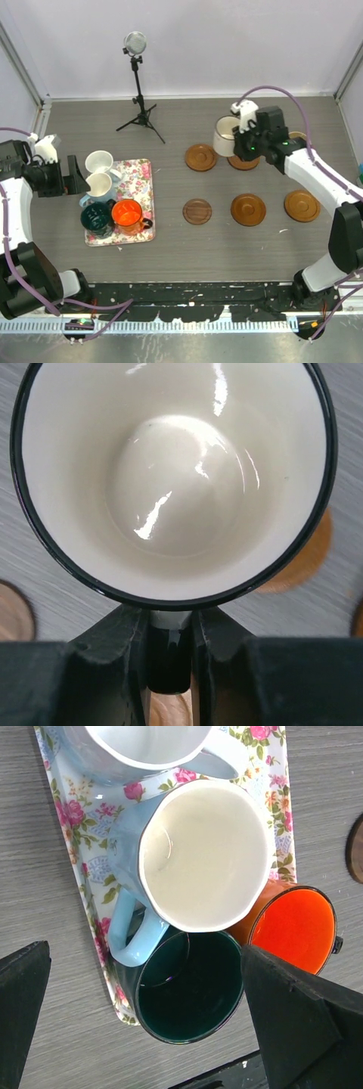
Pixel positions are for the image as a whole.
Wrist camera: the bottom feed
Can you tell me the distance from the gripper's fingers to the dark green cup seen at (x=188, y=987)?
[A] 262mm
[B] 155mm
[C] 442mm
[B] 155mm

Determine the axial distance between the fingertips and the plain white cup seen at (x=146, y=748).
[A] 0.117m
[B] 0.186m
[B] 0.186m

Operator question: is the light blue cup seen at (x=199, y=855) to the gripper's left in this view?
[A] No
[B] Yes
[A] No

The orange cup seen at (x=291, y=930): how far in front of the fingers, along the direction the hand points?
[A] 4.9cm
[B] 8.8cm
[B] 8.8cm

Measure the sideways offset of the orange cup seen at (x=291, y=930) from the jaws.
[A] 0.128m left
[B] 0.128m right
[B] 0.128m right

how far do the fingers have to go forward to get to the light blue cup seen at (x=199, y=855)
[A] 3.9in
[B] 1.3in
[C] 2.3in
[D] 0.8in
[A] 3.9in

